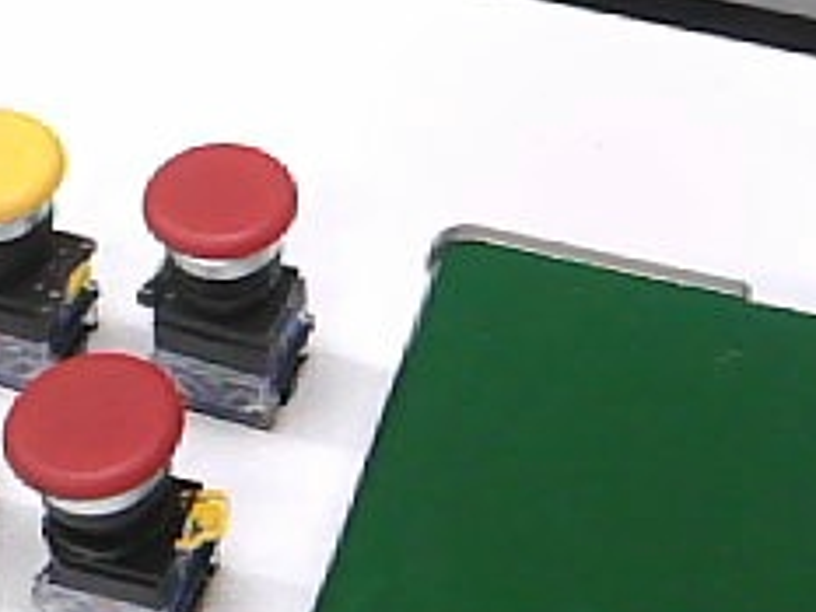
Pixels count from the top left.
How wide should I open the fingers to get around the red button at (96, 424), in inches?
1.5 in
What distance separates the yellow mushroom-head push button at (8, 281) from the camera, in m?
0.440 m
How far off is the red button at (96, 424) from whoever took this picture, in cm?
37.1 cm
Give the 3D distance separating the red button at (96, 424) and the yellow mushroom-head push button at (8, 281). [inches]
3.3 in
